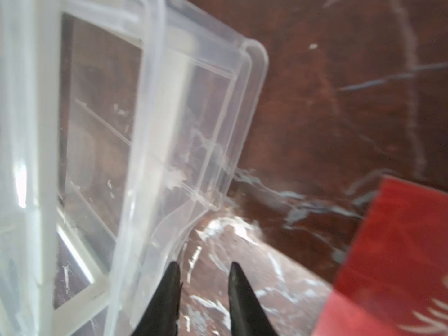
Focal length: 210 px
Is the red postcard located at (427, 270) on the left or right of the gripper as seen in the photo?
Easy: right.
